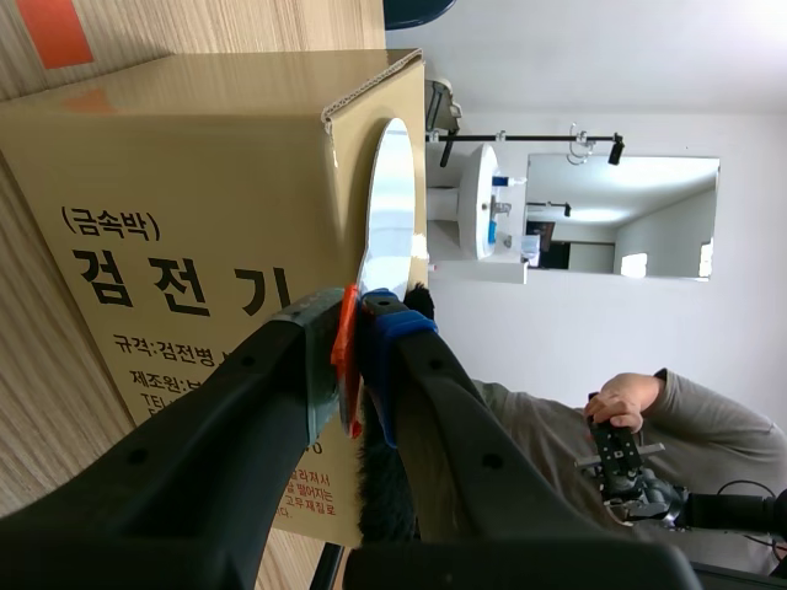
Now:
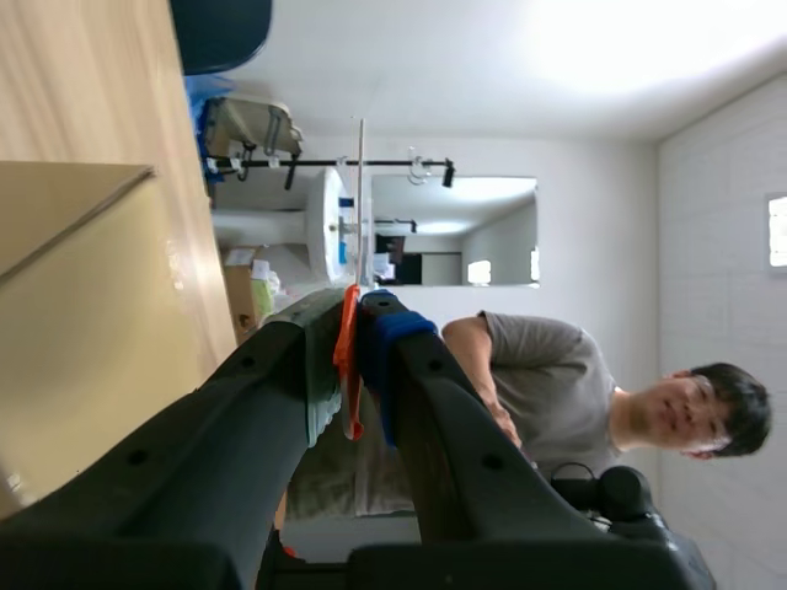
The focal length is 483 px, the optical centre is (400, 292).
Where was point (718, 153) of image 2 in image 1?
out of view
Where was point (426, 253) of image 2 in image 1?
[575, 242]
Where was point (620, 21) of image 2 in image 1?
out of view
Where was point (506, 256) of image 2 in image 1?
[669, 249]
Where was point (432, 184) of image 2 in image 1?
[592, 165]
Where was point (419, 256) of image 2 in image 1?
[568, 245]
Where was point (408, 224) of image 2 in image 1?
[562, 207]
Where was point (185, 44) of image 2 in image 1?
[387, 0]
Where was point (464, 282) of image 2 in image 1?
[619, 271]
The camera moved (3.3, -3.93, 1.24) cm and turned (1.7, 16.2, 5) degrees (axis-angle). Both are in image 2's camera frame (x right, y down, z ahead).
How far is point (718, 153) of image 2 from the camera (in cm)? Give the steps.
Match in image 1: out of view, so can't triangulate
Depth ≈ 204.1 cm
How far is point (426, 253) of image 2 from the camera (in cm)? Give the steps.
Match in image 1: (575, 242)
Lens distortion: small
With the camera's turn undone = (575, 242) rotated by (-1.7, -16.2, -5) degrees = (427, 251)
Parallax in y = 251 − 253 = -2 px, too small to triangulate
Depth ≈ 272.3 cm
